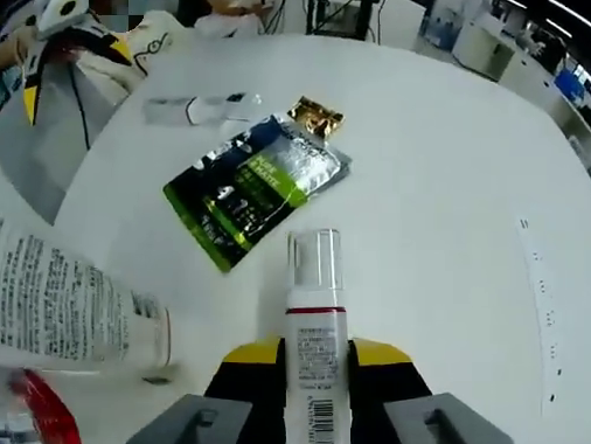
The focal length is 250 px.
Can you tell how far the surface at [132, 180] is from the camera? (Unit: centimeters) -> Around 23.1cm.
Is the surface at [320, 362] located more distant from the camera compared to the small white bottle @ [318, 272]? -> Nope
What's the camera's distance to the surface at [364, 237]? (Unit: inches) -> The camera is 7.9in from the surface at [364, 237].
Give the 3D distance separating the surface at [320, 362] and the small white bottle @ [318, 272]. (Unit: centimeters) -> Roughly 4.1cm.
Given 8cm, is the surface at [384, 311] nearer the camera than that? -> Nope
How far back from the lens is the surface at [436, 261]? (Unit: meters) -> The depth is 0.191m.
